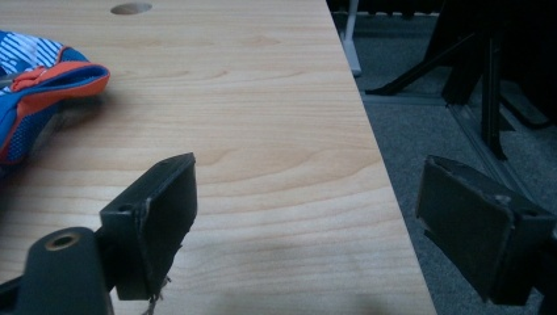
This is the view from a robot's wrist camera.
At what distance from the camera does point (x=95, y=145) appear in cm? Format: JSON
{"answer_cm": 17.9}
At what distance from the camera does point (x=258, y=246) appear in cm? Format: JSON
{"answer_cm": 13.1}
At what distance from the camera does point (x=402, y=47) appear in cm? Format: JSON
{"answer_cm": 167.7}
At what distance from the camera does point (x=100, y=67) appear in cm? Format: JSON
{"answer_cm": 18.2}
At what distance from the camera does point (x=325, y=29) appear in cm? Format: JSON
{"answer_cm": 31.4}
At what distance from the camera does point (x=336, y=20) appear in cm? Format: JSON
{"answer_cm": 194.9}
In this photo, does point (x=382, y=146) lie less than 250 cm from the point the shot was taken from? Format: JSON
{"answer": true}
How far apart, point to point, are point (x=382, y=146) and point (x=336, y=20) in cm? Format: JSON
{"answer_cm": 126.8}
